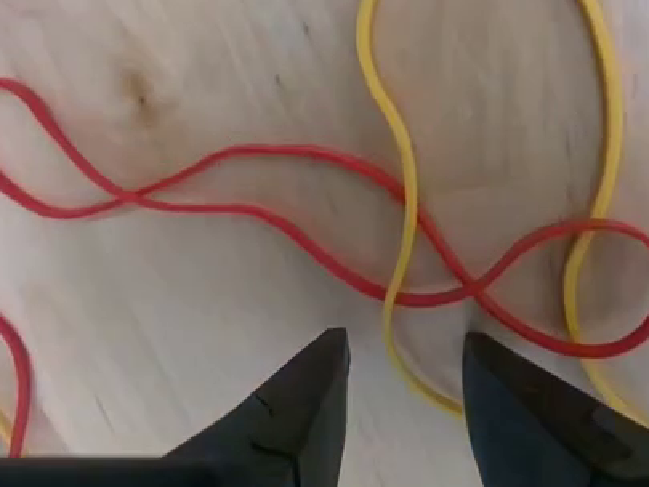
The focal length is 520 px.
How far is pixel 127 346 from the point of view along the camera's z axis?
5.19 inches

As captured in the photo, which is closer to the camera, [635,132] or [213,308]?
[635,132]

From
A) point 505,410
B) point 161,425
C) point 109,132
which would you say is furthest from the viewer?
point 161,425

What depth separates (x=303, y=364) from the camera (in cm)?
8.5

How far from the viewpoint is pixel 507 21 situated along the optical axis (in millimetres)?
81

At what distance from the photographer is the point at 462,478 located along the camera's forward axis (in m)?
0.119

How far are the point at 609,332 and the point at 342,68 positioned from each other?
7.0cm

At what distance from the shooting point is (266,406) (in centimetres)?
7.0

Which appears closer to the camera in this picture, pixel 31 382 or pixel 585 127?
pixel 585 127

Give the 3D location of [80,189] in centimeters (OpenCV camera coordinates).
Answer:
(-5.3, -1.2, 11.7)

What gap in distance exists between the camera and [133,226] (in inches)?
4.60

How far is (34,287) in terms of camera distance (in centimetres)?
13.3

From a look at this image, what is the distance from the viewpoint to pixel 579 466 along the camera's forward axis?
0.192 feet

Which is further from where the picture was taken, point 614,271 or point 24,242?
point 24,242

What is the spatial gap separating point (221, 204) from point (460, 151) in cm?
4.9

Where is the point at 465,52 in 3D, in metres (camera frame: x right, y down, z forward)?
(0.023, -0.031, 0.084)

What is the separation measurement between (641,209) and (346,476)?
9.2 centimetres

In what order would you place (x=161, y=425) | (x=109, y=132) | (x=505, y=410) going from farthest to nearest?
(x=161, y=425) > (x=109, y=132) > (x=505, y=410)

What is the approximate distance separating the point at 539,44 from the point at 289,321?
0.238 ft

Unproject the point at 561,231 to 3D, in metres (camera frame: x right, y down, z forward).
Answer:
(0.042, -0.002, 0.090)

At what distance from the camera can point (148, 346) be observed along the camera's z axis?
130 millimetres

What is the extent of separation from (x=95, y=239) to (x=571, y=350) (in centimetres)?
10.5

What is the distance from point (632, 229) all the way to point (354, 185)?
1.95 inches
